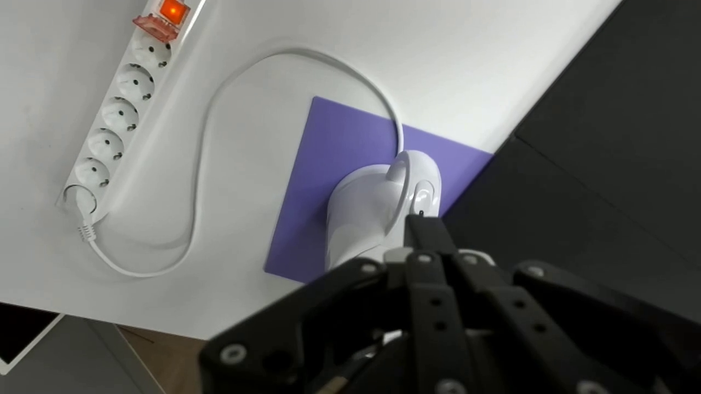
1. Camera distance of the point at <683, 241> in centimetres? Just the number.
53.6
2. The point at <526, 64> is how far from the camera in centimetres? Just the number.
45.2
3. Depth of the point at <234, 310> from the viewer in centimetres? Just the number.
59.7
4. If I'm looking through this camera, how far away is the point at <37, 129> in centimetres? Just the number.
49.2
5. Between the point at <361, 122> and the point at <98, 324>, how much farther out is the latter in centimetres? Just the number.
107.8
